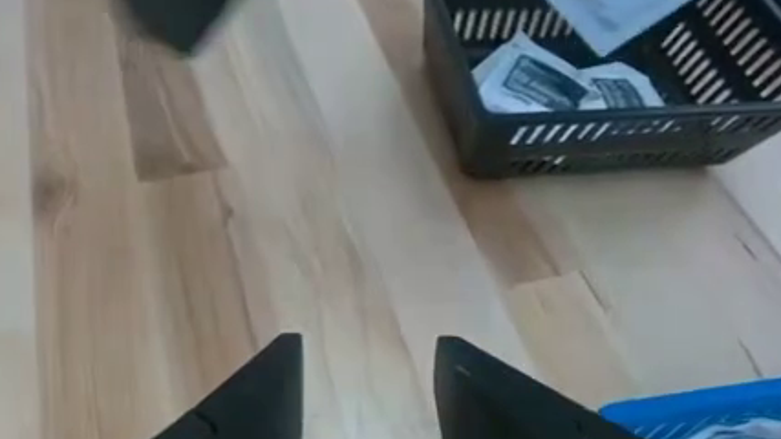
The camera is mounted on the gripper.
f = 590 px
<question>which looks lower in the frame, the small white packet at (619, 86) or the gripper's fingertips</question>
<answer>The gripper's fingertips are lower in the frame.</answer>
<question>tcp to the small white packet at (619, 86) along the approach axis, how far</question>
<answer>I'd say 20.6 centimeters.</answer>
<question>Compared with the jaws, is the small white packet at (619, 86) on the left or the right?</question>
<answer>Right, that's it.</answer>
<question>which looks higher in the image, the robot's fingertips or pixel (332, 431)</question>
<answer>The robot's fingertips are higher in the image.</answer>
